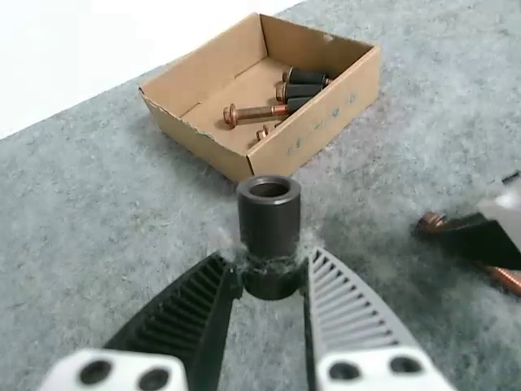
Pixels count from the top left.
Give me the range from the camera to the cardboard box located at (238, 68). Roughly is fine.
39 cm
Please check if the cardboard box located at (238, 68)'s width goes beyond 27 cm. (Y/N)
N
